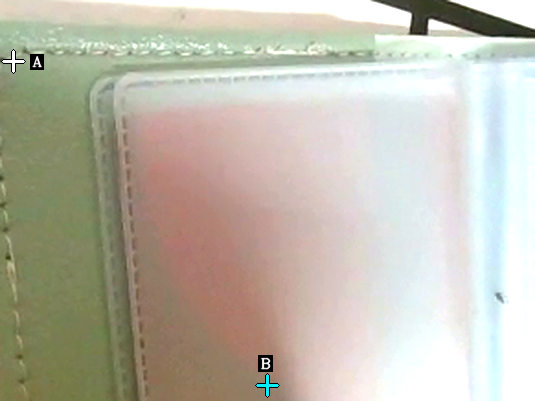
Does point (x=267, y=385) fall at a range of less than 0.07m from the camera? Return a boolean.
False

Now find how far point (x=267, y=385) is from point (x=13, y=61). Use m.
0.054

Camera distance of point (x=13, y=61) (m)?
0.086

